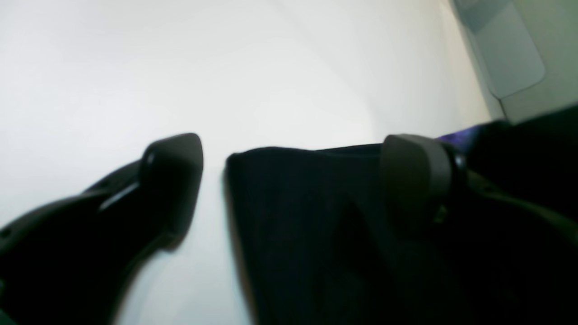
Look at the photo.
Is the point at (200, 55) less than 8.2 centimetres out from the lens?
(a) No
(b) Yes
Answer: (a)
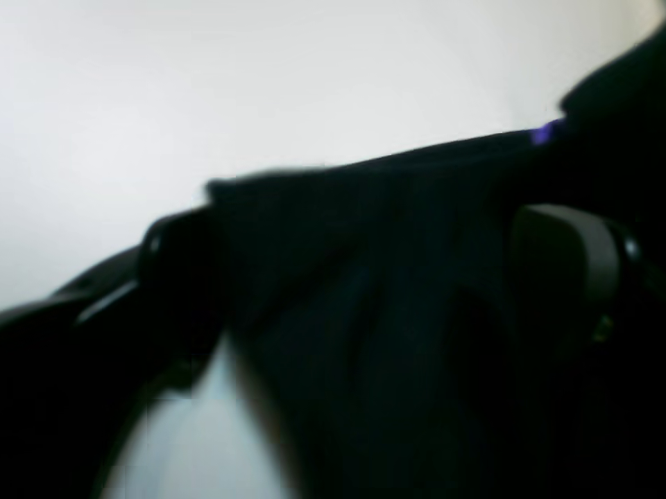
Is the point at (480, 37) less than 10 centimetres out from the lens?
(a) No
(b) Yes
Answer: (a)
